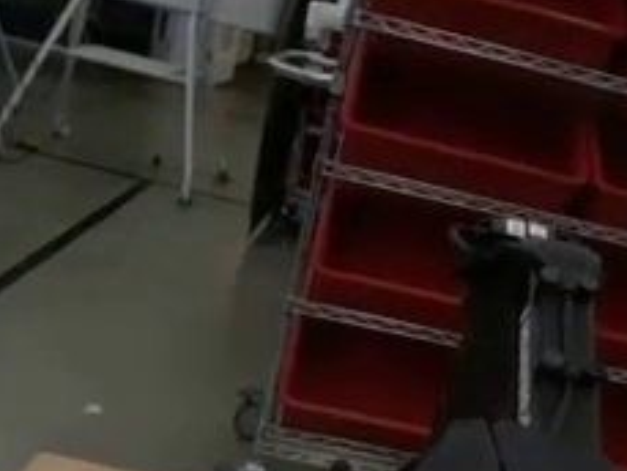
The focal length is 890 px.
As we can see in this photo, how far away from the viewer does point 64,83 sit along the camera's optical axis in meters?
5.218

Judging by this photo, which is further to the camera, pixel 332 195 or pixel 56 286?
pixel 56 286

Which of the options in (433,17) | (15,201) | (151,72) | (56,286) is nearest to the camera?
(433,17)

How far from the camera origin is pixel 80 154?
17.212 feet

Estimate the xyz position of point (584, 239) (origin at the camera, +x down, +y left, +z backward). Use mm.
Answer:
(10, -661, -2105)

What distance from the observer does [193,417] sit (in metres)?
2.646

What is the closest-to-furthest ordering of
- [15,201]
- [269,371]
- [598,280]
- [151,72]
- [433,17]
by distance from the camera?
[598,280]
[433,17]
[269,371]
[15,201]
[151,72]

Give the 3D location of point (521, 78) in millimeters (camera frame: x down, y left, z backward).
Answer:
(-353, -472, -1989)

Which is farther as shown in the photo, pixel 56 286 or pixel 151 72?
pixel 151 72

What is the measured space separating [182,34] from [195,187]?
92.1 centimetres

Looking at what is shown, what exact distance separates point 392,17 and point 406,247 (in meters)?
0.554

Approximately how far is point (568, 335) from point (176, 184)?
4.650 m

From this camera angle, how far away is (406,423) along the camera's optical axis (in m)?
2.093

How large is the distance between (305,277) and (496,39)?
27.06 inches

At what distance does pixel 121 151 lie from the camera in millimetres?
5344

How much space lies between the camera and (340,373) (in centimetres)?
218.2

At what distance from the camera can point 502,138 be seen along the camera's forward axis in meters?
2.051

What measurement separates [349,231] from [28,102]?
3.640 meters

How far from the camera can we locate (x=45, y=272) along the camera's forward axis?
11.441 ft

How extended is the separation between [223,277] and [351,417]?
183.1 cm

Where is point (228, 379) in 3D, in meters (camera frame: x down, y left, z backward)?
(0.474, 0.270, -2.931)

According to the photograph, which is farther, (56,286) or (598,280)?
(56,286)

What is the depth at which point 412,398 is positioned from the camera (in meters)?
2.165
